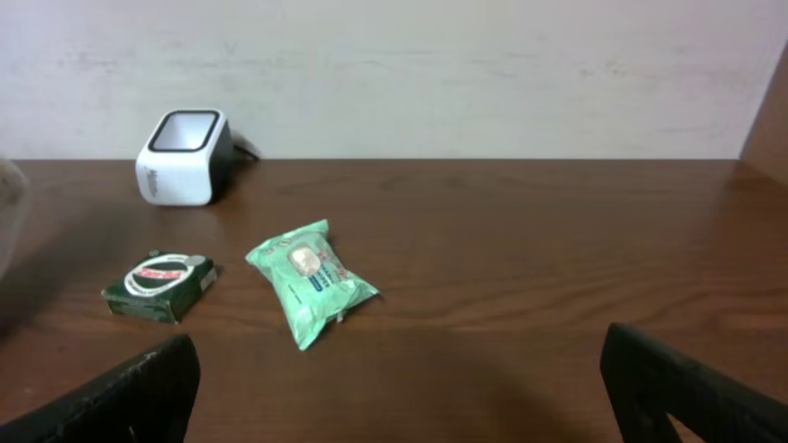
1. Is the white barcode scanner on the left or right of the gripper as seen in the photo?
left
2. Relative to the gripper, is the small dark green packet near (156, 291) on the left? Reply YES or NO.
YES
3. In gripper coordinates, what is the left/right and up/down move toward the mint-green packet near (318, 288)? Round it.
left 6cm, down 11cm
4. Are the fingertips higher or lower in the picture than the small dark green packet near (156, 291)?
lower
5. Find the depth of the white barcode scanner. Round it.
about 46cm
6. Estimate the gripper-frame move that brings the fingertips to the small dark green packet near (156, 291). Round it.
left 19cm, down 11cm, forward 19cm
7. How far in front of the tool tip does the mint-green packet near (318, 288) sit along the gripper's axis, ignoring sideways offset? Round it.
about 19cm
